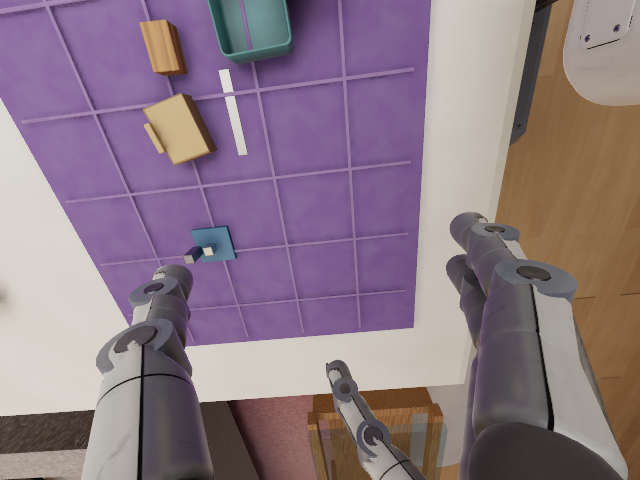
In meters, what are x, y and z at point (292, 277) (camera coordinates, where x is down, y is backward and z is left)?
(0.083, -0.543, 0.061)

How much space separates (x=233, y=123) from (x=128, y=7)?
7.96 inches

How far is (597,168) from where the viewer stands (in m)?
1.175

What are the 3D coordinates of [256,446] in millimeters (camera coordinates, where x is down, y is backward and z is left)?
(1781, -2127, 548)

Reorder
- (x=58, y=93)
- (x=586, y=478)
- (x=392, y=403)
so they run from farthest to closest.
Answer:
(x=392, y=403), (x=58, y=93), (x=586, y=478)

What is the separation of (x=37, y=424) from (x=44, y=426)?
0.044 metres

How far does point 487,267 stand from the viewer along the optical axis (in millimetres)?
80

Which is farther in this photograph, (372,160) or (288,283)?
(288,283)

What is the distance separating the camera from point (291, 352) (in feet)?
2.169

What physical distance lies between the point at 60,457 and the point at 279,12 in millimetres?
1620

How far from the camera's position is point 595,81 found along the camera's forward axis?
21.4 centimetres

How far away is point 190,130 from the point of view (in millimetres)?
393

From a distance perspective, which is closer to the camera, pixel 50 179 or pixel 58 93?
pixel 58 93

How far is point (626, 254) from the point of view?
1363 mm

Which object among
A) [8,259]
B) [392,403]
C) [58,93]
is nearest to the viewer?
[58,93]

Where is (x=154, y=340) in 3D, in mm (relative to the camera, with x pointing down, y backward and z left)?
(30, -74, 49)

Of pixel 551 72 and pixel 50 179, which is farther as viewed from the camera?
pixel 551 72

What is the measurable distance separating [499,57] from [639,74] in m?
0.269

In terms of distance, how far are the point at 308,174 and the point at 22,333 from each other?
33.55 inches

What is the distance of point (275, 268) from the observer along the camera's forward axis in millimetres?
540

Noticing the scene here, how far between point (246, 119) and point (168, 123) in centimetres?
12.0

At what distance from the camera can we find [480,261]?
8.5 cm

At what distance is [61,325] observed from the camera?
62.6cm
